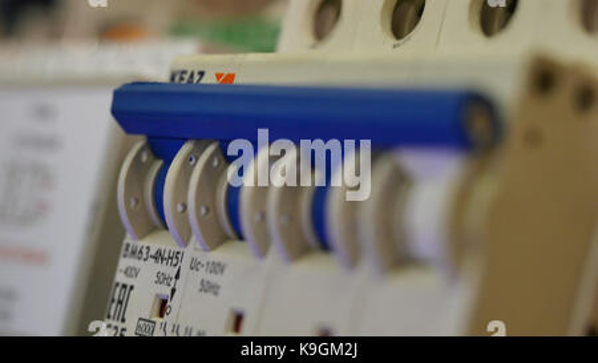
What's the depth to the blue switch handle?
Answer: It's roughly 0.176 m from the lens.
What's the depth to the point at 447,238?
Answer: It's roughly 0.160 m from the lens.
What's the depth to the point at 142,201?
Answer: It's roughly 0.212 m from the lens.
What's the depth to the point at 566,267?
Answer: It's roughly 0.176 m from the lens.
